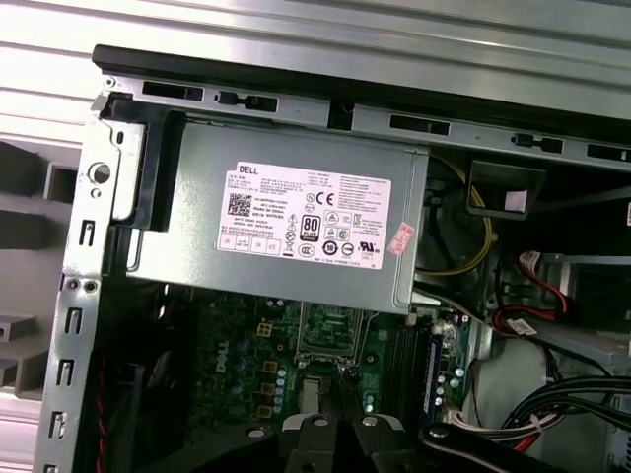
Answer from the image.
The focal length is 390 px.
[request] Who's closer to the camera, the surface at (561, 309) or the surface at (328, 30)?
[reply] The surface at (561, 309).
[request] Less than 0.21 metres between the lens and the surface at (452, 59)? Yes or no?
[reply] No.
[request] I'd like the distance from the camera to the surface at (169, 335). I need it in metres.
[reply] Roughly 0.239 metres.
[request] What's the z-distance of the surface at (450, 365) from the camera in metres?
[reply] Roughly 0.322 metres.
